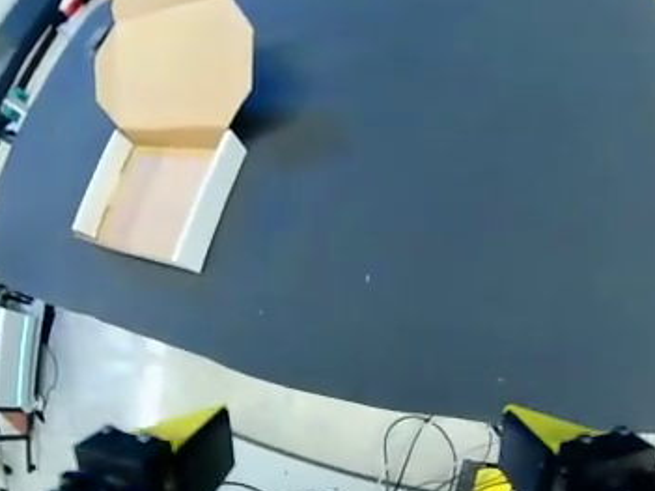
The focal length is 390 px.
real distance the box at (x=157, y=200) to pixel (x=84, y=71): 0.465m
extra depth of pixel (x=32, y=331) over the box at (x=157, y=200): 0.930m
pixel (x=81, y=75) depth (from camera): 0.629m
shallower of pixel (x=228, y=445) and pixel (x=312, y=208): pixel (x=228, y=445)
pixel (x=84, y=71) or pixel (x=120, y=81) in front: pixel (x=120, y=81)
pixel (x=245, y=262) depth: 0.373m
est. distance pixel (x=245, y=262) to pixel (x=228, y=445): 0.277m
